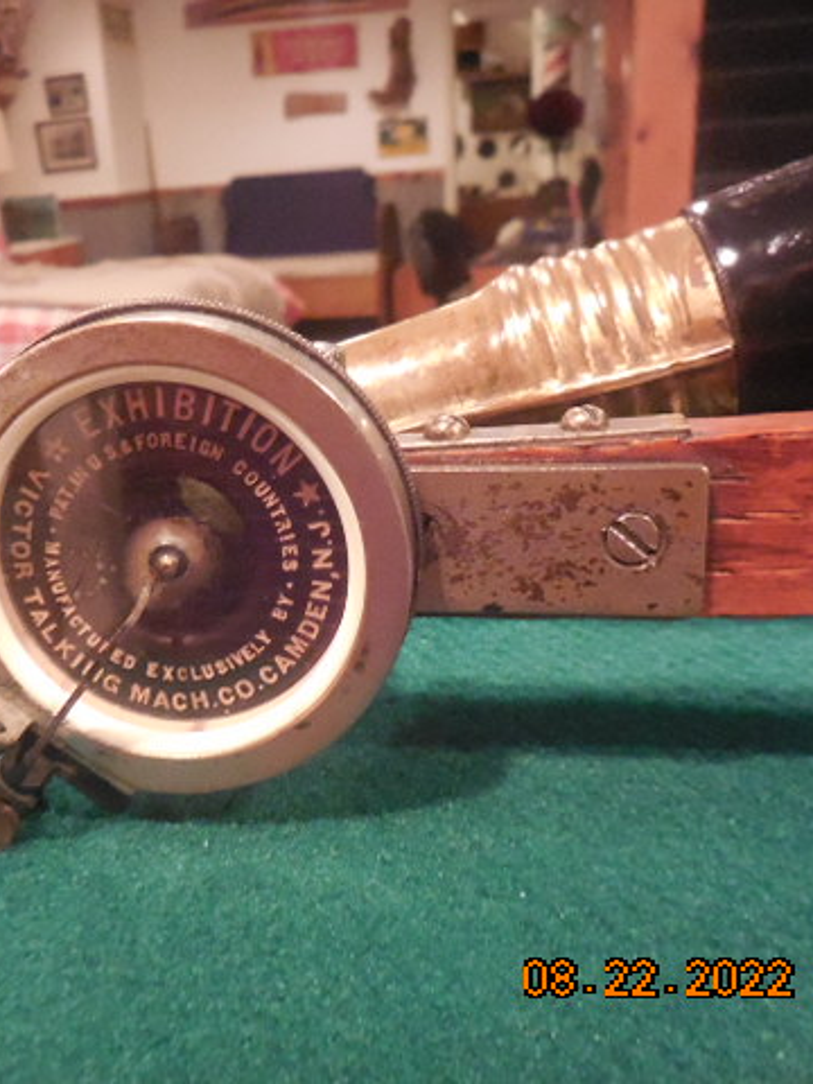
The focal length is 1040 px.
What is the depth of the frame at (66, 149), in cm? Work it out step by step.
Edges: (36, 144), (95, 144)
Actual span: about 37.9 cm
Span in pixels = 95 - 36 = 59 px
Depth = focal length * actual span / span in pixels = 1040 * 37.9 / 59 = 668.1 cm
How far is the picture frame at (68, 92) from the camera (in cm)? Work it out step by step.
Edges: (44, 95), (88, 95)
Actual span: about 27.6 cm
Span in pixels = 88 - 44 = 44 px
Depth = focal length * actual span / span in pixels = 1040 * 27.6 / 44 = 652.4 cm
